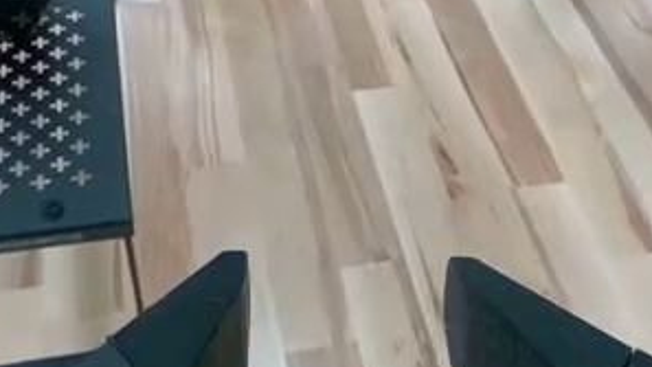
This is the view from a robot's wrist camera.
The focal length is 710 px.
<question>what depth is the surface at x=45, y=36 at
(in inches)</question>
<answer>12.7 inches.</answer>
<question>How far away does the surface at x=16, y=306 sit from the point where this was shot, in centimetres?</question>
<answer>40.6 centimetres.</answer>
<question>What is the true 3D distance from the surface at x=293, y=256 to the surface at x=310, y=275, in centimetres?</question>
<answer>1.7 centimetres.</answer>
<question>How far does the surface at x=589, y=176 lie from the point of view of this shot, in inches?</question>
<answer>20.2 inches.</answer>
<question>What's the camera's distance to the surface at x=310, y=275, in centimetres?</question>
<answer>44.2 centimetres.</answer>
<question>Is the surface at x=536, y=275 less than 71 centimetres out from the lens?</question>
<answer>Yes.</answer>
